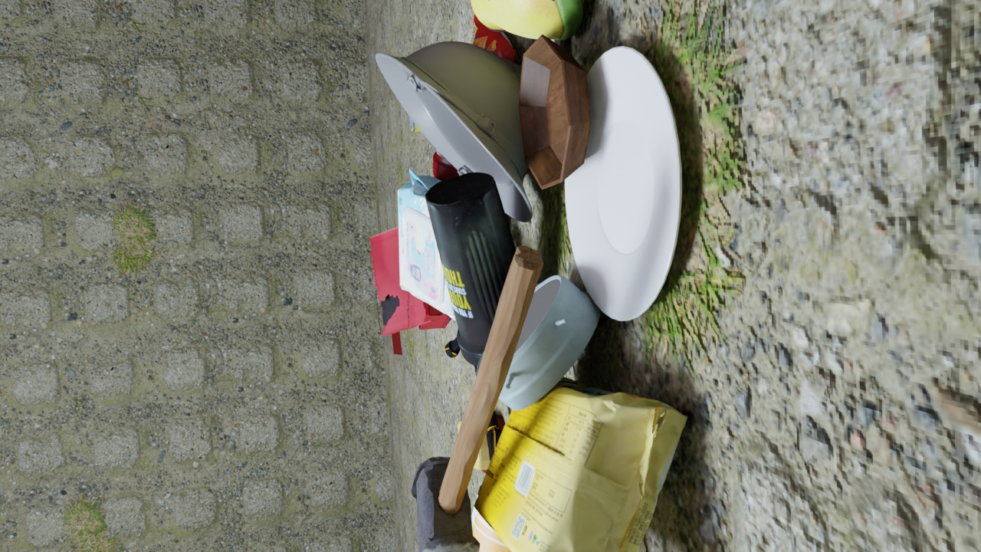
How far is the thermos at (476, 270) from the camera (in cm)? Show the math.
Edge pixels: (452, 177), (478, 366)
Actual size across the view: about 20.0 cm
Size in the image = sqrt((478 - 452)^2 + (366 - 177)^2) = 191 px
Focal length: about 700 px
Depth = focal length * actual size / size in the image = 700 * 20.0 / 191 = 73.3 cm
